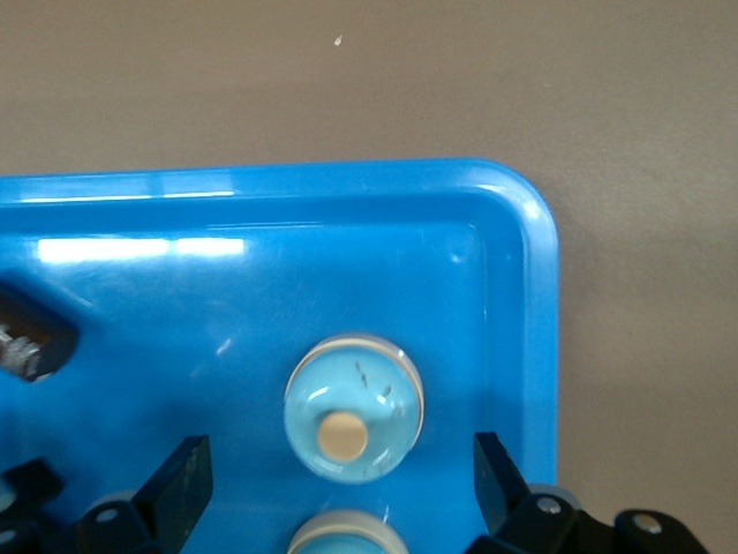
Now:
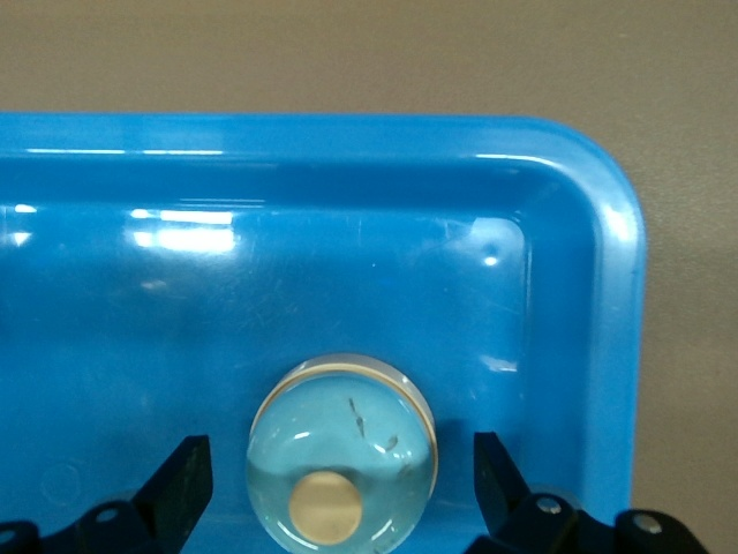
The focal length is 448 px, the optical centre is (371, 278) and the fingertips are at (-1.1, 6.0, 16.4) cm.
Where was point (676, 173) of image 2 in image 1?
[592, 186]
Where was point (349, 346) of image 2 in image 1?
[355, 327]
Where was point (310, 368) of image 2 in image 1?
[327, 344]
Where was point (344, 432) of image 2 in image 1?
[352, 385]
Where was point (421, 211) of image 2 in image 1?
[403, 225]
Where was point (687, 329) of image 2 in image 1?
[606, 302]
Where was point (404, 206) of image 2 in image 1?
[390, 221]
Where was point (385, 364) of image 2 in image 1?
[382, 338]
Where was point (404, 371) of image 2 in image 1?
[396, 342]
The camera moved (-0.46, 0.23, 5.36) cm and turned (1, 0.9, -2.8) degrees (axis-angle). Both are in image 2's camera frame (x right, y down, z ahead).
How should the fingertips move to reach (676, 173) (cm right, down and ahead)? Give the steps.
Match in image 1: (592, 186)
Lens distortion: small
With the camera's turn undone = (592, 186) rotated by (-1, -0.9, 2.8) degrees = (587, 205)
Shift in x = 587 - 676 = -89 px
Pixels from centre = 587 - 371 = 216 px
Depth = (focal length * move right - pixels from centre * move ahead) / shift = (448 * (-0.46) - 216 * 5.36) / (-89) = (-206.08 - 1157.76) / (-89) = -1363.84 / (-89) = 15.3 cm
Right of the camera = (x - centre x) * depth / focal length = (676 - 371) * 15.3 / 448 = 10.4 cm
Down from the camera = (y - centre y) * depth / focal length = (173 - 278) * 15.3 / 448 = -3.6 cm
From the fingertips = (right, down, depth) - fingertips = (10.4, -3.6, 15.3) - (-1.1, 6.0, 16.4) = (11.5, -9.6, -1.1) cm
Would the fingertips close on that exact spot? no
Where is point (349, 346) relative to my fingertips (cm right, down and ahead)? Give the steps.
Match in image 1: (355, 327)
Lens distortion: small
With the camera's turn undone = (355, 327) rotated by (-1, -0.9, 2.8) degrees = (345, 334)
Shift in y = 334 - 346 = -12 px
Pixels from centre = 334 - 278 = 56 px
Depth = (focal length * move down - pixels from centre * move ahead) / shift = (448 * 0.23 - 56 * 5.36) / (-12) = (103.04 - 300.16) / (-12) = -197.12 / (-12) = 16.4 cm
Right of the camera = (x - centre x) * depth / focal length = (349 - 371) * 16.4 / 448 = -0.8 cm
Down from the camera = (y - centre y) * depth / focal length = (346 - 278) * 16.4 / 448 = 2.5 cm
From the fingertips = (right, down, depth) - fingertips = (-0.8, 2.5, 16.4) - (-1.1, 6.0, 16.4) = (0.3, -3.5, 0.0) cm
Would the fingertips close on that exact spot? no
